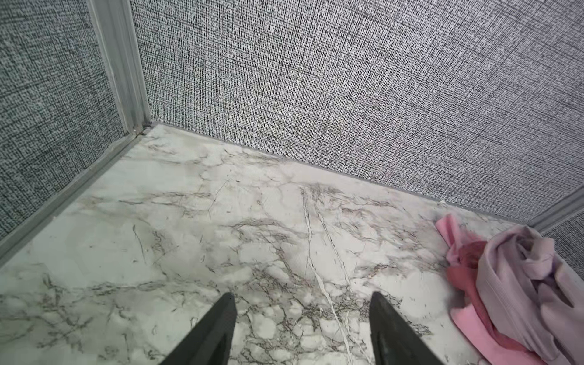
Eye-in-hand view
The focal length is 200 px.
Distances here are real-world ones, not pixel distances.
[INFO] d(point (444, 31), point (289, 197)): 16 inches
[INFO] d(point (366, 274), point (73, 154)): 21 inches
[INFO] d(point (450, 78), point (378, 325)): 20 inches
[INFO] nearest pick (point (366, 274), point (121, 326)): Point (121, 326)
